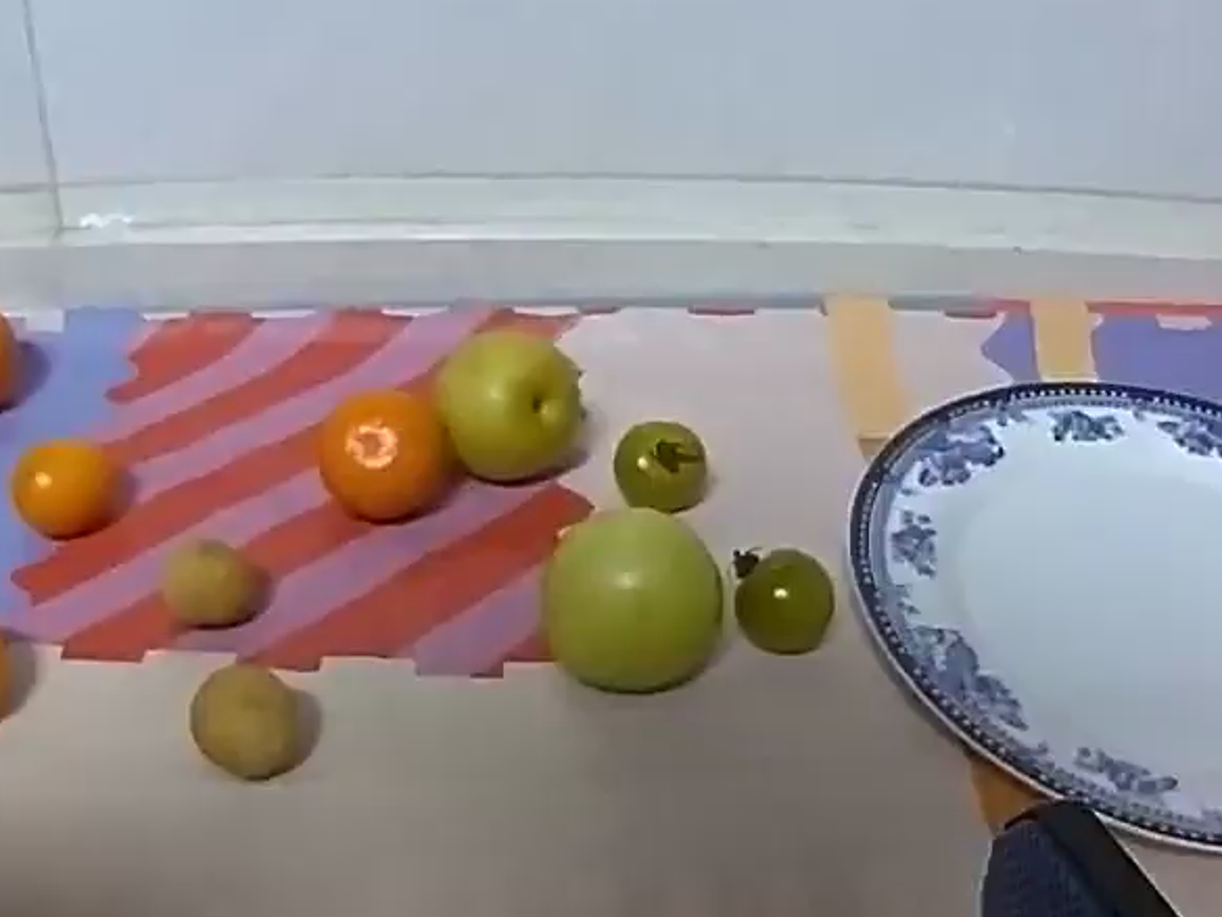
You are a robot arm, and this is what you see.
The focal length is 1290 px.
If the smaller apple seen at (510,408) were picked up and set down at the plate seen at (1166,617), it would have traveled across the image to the right.
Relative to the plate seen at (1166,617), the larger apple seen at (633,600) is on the left in the image.
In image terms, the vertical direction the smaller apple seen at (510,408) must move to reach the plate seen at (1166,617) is down.
